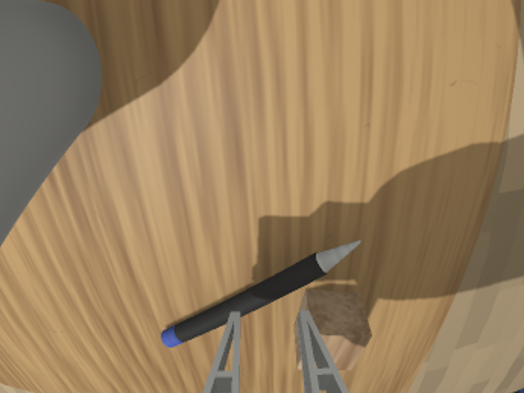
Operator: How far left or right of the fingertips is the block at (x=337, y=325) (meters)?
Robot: right: 0.030 meters
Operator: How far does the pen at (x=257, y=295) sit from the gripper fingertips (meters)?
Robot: about 0.015 meters
